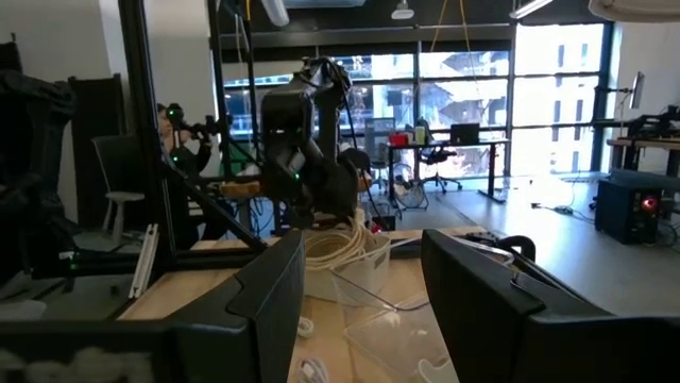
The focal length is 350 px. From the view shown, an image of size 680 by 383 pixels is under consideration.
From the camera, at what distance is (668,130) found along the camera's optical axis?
2.926 metres

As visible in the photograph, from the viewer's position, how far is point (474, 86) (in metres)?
4.704

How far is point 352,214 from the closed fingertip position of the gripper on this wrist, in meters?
0.513

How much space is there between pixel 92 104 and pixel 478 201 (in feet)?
14.542

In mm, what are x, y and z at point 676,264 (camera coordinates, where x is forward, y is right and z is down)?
(2445, 2416, 531)

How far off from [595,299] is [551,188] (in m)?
2.686

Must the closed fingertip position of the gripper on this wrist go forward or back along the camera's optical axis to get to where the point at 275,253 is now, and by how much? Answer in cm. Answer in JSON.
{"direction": "back", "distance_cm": 2.2}

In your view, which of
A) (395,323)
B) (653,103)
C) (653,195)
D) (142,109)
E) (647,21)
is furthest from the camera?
(653,103)

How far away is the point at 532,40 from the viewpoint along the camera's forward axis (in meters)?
4.492

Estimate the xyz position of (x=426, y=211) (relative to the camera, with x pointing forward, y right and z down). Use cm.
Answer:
(399.2, 102.7, 24.5)

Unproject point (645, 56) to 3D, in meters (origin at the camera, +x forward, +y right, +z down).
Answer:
(3.522, 3.167, -1.363)

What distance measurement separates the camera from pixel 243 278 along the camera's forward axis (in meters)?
0.073

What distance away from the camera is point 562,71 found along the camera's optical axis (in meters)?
4.523

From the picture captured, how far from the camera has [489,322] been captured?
0.069m

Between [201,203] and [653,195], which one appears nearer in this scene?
[201,203]

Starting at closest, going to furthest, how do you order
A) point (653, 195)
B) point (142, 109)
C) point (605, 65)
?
1. point (142, 109)
2. point (653, 195)
3. point (605, 65)

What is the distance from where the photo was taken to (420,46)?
4.637 m

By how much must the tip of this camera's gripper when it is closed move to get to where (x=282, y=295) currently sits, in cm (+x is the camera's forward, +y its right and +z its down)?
(-3.3, -2.3, 0.5)

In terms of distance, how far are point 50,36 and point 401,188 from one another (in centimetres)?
409.9

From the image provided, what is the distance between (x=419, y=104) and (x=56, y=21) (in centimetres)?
412.3

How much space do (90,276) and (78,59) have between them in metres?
3.598

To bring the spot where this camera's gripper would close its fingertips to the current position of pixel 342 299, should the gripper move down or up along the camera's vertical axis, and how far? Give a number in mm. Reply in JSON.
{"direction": "down", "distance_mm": 158}

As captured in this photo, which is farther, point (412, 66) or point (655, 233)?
point (412, 66)

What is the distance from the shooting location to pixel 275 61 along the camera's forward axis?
4.663 metres

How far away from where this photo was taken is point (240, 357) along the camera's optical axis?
53mm

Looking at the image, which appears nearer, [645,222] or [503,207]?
[645,222]

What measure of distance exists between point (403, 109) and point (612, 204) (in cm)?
264.0
